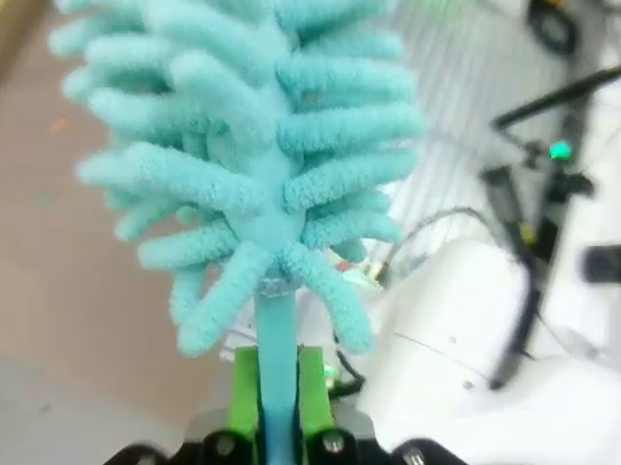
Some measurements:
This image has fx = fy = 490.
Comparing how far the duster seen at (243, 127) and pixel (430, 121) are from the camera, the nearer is the duster seen at (243, 127).
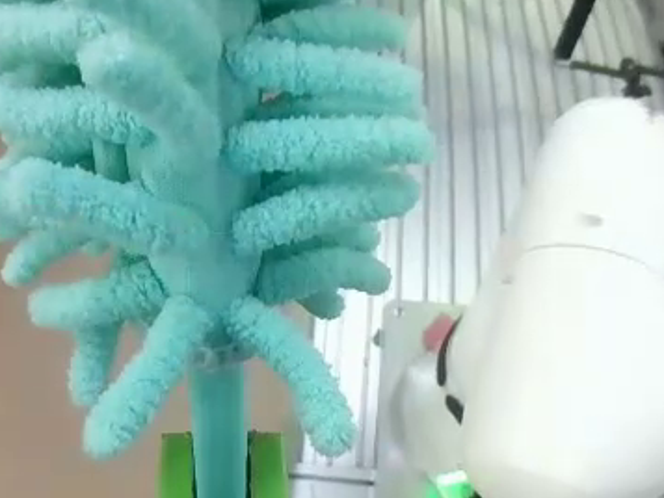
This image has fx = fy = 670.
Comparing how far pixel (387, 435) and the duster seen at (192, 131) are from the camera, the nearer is the duster seen at (192, 131).
